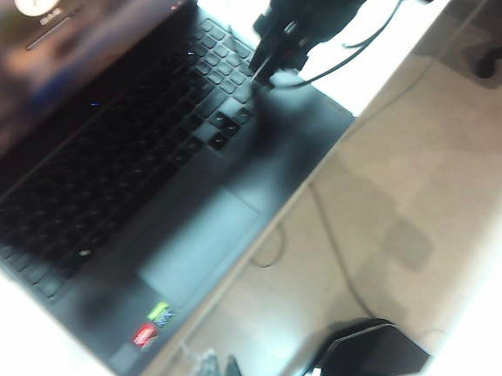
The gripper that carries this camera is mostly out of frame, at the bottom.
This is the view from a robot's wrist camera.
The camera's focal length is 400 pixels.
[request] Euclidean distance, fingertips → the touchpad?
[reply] 29.9 cm
